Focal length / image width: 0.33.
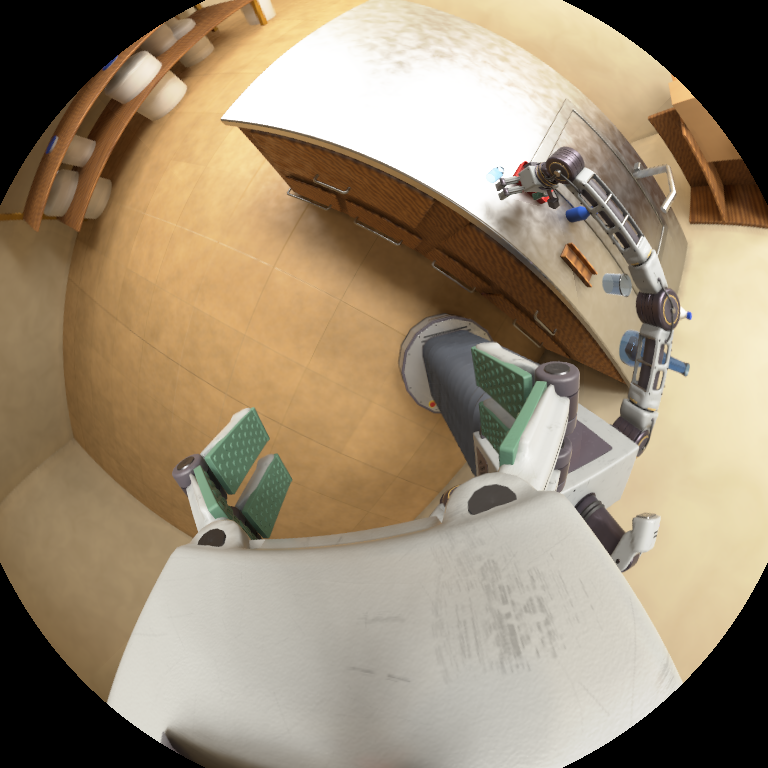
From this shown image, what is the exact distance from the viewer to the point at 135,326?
4.669 ft

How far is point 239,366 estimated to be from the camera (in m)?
1.614

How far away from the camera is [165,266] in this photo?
129.8 centimetres

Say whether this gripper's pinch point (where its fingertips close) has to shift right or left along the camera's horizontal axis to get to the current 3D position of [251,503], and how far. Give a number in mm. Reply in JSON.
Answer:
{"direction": "left", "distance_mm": 52}

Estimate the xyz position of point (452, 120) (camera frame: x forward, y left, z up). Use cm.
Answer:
(46.1, -21.1, 81.0)

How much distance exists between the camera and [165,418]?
173.0 centimetres

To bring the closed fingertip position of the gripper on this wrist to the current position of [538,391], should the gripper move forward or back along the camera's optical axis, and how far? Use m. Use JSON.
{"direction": "back", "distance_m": 0.065}

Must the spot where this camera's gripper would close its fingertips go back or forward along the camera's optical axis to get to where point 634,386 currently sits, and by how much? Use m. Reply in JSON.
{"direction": "forward", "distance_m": 0.302}

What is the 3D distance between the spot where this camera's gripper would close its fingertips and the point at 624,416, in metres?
0.731

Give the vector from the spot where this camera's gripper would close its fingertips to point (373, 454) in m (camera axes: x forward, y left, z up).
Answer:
(1.776, 0.074, -0.520)

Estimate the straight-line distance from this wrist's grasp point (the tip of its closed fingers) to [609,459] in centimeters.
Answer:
56.3

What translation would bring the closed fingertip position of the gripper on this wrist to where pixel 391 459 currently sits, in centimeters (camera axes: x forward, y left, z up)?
(180.0, -6.5, -56.8)

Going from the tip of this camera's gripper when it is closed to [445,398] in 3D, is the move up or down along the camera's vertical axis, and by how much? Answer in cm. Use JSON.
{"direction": "down", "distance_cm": 3.9}

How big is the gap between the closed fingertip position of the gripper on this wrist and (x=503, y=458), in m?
0.085

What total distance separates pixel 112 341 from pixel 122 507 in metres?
2.382

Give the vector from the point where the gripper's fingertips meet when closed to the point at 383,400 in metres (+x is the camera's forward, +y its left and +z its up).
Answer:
(1.623, -0.003, -0.094)

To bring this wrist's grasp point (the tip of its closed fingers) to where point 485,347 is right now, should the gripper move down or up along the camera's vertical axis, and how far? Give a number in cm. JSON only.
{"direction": "up", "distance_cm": 3.6}

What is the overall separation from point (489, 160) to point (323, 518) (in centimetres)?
270.4

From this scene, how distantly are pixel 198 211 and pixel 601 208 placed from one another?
2.182 meters

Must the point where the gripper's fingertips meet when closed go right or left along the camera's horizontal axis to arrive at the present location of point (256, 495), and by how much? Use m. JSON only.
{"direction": "left", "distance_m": 0.052}
